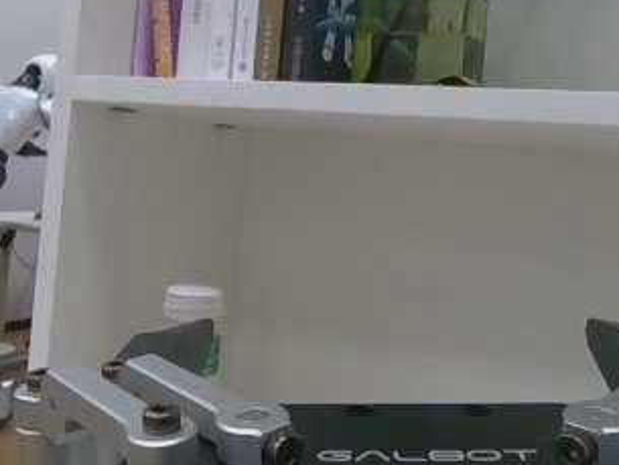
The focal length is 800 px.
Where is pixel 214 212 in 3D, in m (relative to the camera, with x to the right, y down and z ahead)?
(-0.087, -0.020, 0.740)

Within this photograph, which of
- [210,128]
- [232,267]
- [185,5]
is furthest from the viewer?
[232,267]

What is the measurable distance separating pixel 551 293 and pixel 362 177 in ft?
0.635

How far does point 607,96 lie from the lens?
405 mm

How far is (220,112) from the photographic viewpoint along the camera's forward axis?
21.98 inches

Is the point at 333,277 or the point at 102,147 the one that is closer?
the point at 102,147

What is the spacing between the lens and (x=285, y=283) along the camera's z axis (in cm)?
76.5

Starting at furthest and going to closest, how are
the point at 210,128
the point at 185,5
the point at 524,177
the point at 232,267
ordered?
1. the point at 232,267
2. the point at 210,128
3. the point at 524,177
4. the point at 185,5

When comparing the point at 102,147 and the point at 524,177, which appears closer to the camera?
the point at 102,147

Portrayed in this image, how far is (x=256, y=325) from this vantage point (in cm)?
78.0

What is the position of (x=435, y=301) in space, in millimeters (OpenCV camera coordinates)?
(109, 59, 699)

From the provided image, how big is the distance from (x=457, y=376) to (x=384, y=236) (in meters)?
0.135

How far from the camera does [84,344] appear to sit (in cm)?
61.3

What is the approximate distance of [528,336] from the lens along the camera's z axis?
664 mm

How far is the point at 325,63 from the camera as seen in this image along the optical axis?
1.828ft

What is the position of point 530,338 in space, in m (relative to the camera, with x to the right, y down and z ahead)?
(0.182, 0.086, 0.663)

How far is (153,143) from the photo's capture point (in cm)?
65.1

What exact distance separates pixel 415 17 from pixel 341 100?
13.5cm

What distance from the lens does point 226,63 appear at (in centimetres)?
57.0

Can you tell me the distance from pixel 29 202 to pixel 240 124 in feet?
12.328

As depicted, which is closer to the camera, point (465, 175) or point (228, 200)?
point (465, 175)

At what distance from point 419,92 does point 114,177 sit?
0.890 feet

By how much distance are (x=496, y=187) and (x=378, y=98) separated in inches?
9.55
